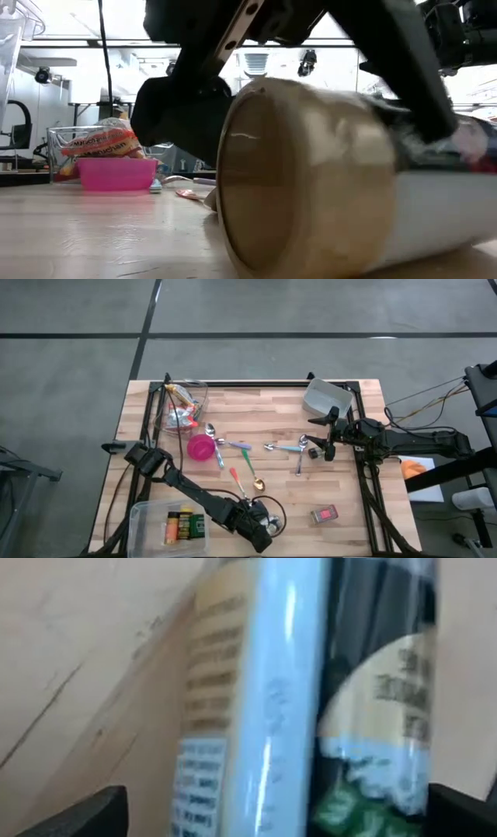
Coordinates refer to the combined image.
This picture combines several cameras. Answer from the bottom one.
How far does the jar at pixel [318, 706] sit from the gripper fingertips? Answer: About 4 centimetres.
